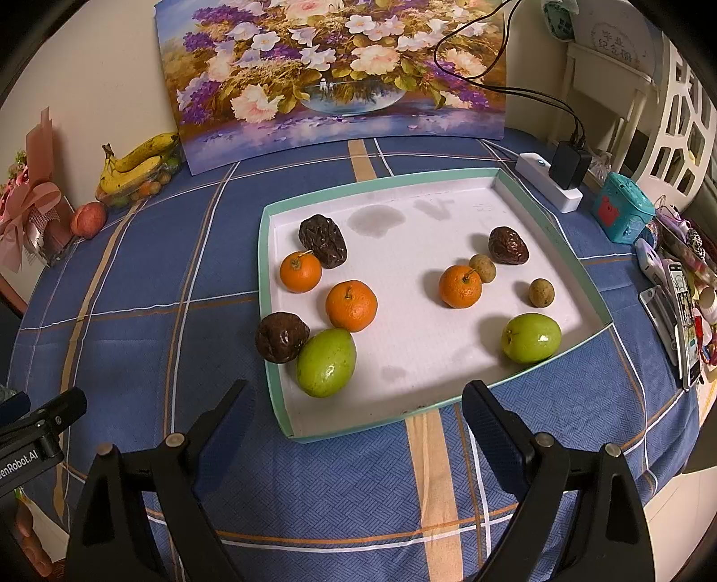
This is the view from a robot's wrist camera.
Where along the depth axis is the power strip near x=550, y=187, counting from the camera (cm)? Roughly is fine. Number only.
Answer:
30
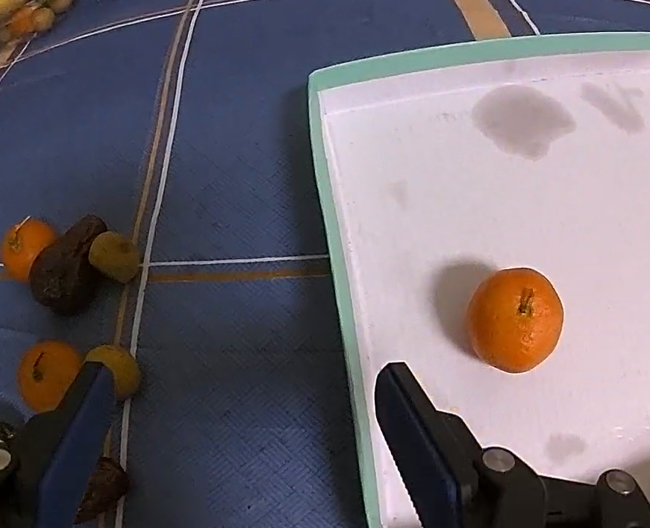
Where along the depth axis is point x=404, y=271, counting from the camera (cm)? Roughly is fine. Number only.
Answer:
20
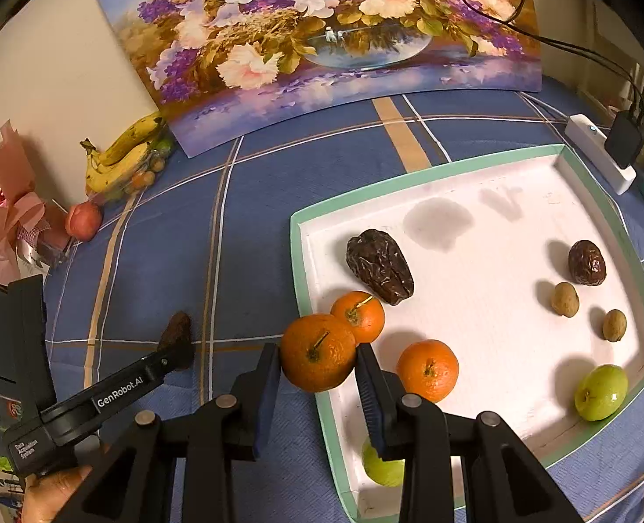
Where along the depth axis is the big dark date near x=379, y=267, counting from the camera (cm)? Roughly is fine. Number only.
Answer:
17
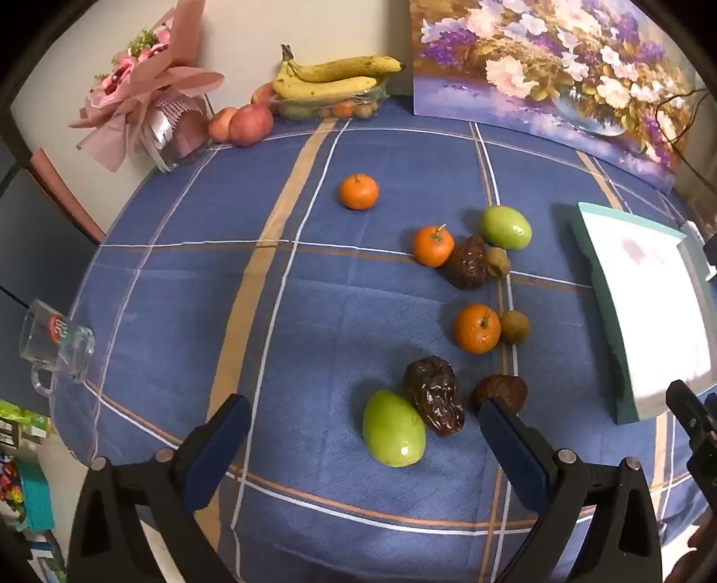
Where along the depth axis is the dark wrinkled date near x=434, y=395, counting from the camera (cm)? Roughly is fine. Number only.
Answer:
16
